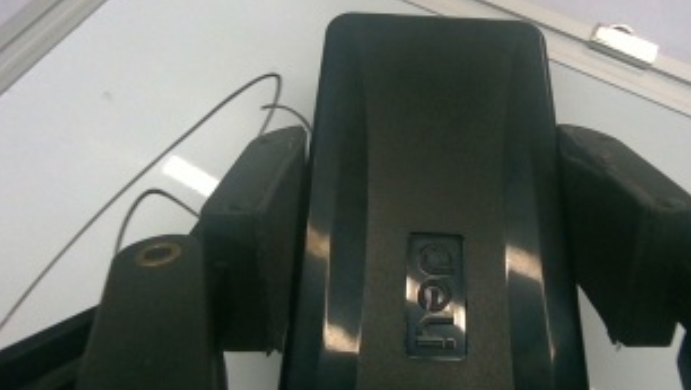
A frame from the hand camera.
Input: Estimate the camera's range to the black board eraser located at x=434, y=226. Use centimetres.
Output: Around 8.0 cm.
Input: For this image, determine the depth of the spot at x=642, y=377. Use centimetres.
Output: The camera is 10.4 cm from the spot at x=642, y=377.
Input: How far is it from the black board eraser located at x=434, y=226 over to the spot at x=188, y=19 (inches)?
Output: Best guess: 4.4 in.
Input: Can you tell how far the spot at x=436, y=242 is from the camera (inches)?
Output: 3.1 in or so.
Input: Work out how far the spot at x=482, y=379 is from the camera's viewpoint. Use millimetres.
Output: Approximately 71 mm.
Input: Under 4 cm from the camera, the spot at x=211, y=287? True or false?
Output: false
